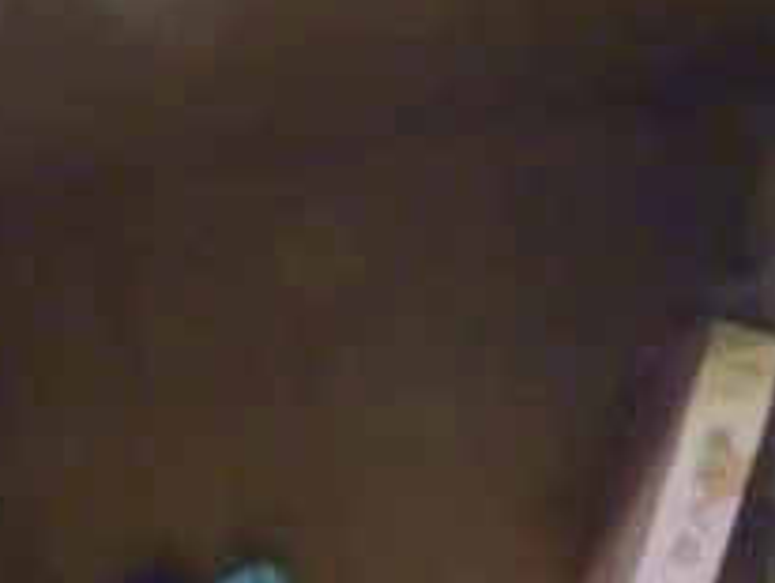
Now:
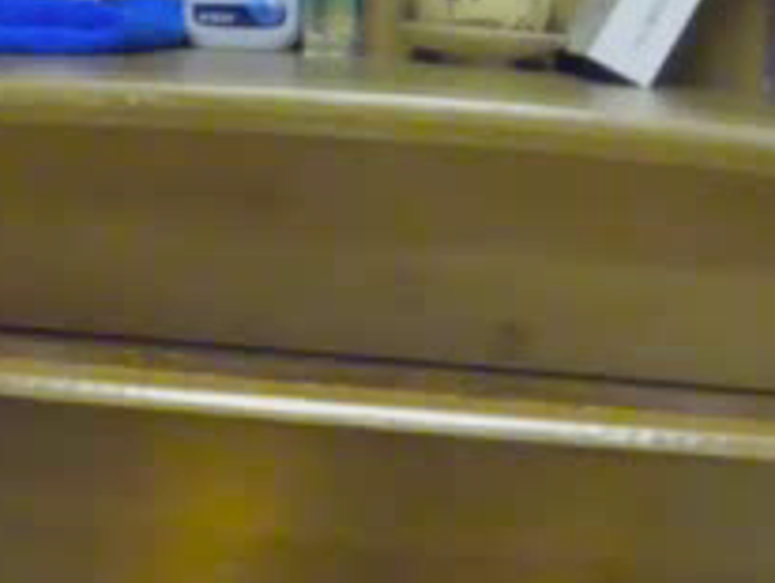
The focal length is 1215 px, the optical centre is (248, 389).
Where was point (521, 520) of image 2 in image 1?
moved
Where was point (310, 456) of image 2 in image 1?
moved
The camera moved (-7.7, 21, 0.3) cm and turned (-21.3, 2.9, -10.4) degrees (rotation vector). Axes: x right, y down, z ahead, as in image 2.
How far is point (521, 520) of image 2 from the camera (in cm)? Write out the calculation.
In image 1: it moved, so can't triangulate
Estimated depth ≈ 11.7 cm
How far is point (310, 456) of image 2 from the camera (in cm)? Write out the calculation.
In image 1: it moved, so can't triangulate
Estimated depth ≈ 11.7 cm
